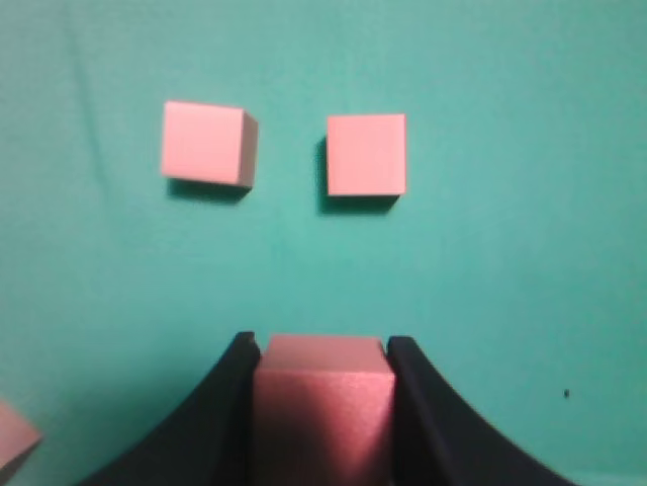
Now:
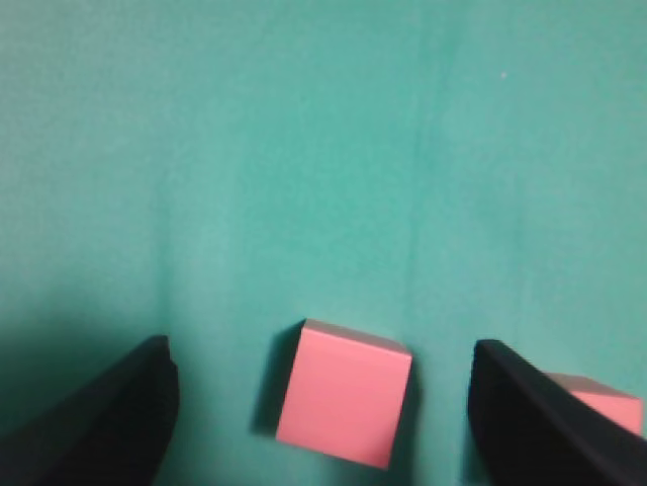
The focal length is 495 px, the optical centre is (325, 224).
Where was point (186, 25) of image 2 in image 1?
out of view
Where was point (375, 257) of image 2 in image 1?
[240, 64]
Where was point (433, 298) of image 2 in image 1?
[287, 88]
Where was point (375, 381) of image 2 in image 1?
[220, 127]
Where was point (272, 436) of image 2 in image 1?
[181, 199]
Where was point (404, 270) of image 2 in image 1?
[264, 71]
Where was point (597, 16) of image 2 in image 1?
out of view
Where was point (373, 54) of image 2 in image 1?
out of view
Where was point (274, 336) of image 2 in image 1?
hidden
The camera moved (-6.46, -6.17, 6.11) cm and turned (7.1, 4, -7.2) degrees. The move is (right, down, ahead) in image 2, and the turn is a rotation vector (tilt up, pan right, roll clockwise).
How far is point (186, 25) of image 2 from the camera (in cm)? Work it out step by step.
Same point in image 1: out of view, so can't triangulate
Depth by eye: about 18.4 cm
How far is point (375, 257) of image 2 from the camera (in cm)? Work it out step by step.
Same point in image 1: (240, 64)
Lens distortion: small
Corrected for the turn = (240, 64) rotated by (-7.1, -4, 7.2) degrees = (224, 117)
Disparity in x = 224 - 375 = -151 px
Pixels from centre = 224 - 325 = -101 px
Depth = (focal length * move right - pixels from centre * move ahead) / disparity = (495 * (-6.46) - (-101) * 6.11) / (-151) = (-3197.7 - (-617.11)) / (-151) = -2580.59 / (-151) = 17.1 cm
